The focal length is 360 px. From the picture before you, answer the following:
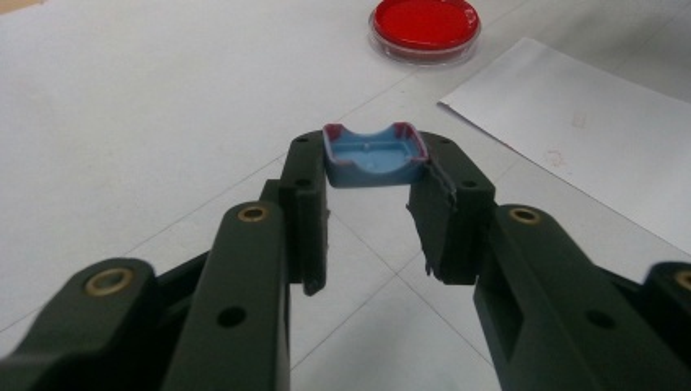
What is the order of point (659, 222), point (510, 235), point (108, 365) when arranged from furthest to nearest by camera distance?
1. point (659, 222)
2. point (510, 235)
3. point (108, 365)

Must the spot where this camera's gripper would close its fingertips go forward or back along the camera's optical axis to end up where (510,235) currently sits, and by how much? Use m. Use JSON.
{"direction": "back", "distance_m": 0.038}

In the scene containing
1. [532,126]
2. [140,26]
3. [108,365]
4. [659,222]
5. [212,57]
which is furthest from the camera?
[140,26]

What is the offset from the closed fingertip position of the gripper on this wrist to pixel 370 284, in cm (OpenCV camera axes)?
(0.6, 4.3, 4.8)

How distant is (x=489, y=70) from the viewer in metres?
0.239

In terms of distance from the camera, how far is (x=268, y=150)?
203 mm

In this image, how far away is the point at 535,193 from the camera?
18.1 centimetres

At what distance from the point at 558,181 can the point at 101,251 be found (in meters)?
0.231

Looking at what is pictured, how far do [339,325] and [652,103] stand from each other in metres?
0.234

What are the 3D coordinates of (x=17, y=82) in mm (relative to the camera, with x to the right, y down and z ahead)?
(-228, -79, 244)

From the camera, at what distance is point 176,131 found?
21.3 centimetres

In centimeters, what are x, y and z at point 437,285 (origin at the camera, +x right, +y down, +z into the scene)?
(4.0, 3.9, 15.4)

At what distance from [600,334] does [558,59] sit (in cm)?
25.5

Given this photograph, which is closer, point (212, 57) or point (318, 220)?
point (318, 220)

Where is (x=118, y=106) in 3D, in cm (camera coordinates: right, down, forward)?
(-14.7, -5.8, 22.8)

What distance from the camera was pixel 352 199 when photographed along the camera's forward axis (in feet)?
0.597

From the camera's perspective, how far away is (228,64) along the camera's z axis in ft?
0.825

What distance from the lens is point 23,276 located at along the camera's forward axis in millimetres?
160

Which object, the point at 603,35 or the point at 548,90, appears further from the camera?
the point at 603,35

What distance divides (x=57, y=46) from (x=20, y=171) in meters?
0.131

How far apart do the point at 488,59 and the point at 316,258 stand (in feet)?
0.741

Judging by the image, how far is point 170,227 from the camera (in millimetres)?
174

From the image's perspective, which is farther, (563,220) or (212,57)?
(212,57)

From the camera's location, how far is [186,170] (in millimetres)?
195

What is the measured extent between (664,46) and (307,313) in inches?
12.09

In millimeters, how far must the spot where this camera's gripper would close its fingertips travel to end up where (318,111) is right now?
124

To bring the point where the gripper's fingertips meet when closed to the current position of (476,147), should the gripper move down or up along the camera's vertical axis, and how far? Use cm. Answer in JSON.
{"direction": "up", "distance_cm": 2.3}
